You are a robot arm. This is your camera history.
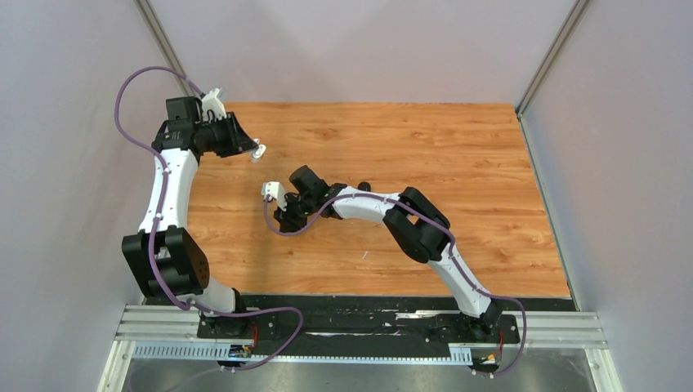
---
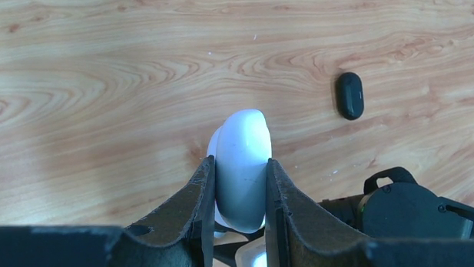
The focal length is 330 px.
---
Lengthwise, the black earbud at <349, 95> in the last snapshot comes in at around 67 mm.
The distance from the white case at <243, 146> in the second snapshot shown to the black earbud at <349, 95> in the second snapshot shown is 355 mm.
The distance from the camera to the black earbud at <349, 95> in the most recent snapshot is 456 mm.
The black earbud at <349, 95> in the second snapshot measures 39 mm across.
